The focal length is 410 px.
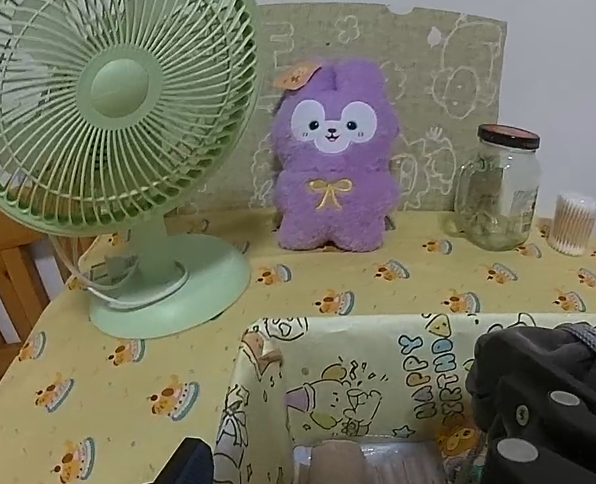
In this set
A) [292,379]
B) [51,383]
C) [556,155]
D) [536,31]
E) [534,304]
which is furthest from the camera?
[556,155]

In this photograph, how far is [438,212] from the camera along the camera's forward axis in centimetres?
54.8

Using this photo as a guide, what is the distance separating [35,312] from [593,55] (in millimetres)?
945

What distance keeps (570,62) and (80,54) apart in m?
0.57

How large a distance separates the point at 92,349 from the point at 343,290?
24.1 centimetres

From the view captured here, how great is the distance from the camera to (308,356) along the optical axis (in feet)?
0.61

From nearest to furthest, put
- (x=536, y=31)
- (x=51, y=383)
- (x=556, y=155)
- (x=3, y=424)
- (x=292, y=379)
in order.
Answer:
(x=292, y=379) → (x=3, y=424) → (x=51, y=383) → (x=536, y=31) → (x=556, y=155)

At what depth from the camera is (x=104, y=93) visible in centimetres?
21.4

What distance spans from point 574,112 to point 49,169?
612 mm

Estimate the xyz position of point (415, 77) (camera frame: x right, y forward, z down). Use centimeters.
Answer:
(13.8, 47.8, -21.3)

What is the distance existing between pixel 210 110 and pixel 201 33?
58 mm

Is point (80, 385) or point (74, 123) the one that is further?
point (80, 385)

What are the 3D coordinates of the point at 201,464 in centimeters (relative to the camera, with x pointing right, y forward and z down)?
(-2.7, 9.5, 5.7)

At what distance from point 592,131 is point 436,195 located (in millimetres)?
270

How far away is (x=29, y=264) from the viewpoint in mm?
567

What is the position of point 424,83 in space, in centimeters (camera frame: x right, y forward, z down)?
(15.1, 48.0, -20.8)

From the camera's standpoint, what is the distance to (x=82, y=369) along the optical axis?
30.9 cm

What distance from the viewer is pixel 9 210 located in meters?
0.23

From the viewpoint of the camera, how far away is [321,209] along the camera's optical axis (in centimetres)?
43.5

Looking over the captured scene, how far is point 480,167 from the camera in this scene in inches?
16.79

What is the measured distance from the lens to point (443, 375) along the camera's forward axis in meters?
0.19

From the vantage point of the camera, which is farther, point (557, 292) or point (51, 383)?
point (557, 292)

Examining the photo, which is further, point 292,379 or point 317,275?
point 317,275
